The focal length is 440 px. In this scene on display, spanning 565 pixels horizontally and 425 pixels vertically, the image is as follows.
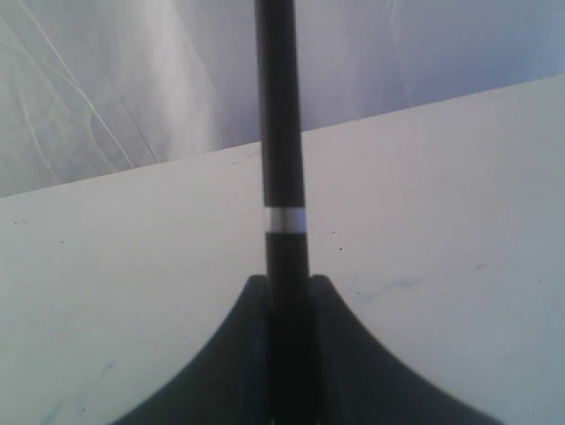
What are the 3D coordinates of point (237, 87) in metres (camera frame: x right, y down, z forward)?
(-0.063, -0.176, 0.611)

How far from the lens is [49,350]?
1.323ft

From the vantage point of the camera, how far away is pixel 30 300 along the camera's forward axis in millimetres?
471

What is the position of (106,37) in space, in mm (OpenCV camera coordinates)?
(-247, -245, 610)

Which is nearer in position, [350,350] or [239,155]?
[350,350]

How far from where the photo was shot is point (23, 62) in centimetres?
65.8

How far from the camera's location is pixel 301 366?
101mm

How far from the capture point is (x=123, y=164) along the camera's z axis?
0.760m

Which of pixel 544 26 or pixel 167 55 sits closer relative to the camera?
pixel 544 26

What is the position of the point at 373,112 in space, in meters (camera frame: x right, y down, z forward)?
(0.127, -0.138, 0.605)

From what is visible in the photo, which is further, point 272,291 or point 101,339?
point 101,339

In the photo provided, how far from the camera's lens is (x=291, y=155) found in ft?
0.336

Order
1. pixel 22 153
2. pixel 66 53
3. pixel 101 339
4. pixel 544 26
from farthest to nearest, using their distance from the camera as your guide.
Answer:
pixel 22 153, pixel 66 53, pixel 544 26, pixel 101 339

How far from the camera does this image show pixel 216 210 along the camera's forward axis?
0.485m

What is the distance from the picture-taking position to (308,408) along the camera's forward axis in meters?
0.100

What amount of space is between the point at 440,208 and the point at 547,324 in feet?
0.416

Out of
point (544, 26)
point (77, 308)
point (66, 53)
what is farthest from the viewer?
point (66, 53)

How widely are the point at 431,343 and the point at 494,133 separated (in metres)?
0.237

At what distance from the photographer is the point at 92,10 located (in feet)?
1.925

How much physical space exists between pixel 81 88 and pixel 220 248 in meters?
0.414

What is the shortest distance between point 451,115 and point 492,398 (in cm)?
30.8

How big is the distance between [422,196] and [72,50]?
53.9 cm

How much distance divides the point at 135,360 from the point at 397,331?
20.7 centimetres
